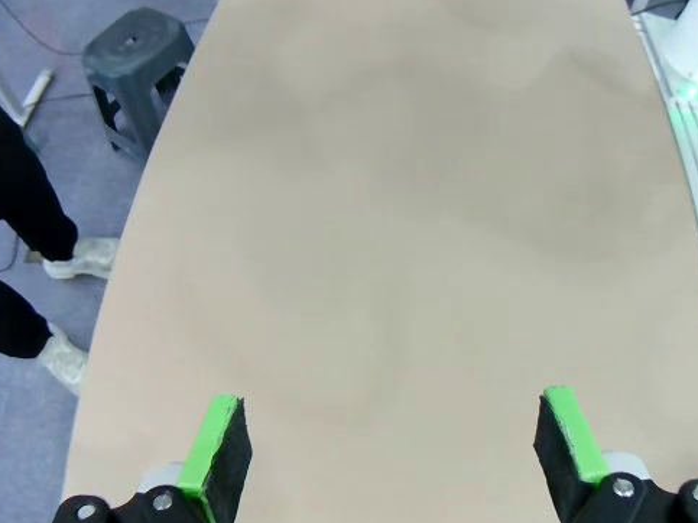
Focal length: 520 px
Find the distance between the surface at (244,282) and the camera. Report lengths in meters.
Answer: 0.468 m
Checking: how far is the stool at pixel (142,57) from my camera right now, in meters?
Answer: 1.280 m
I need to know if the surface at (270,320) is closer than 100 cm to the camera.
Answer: yes
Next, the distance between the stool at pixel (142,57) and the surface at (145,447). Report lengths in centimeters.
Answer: 119.4 cm
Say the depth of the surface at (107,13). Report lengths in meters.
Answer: 2.080 m
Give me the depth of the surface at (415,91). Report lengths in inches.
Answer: 22.2 in
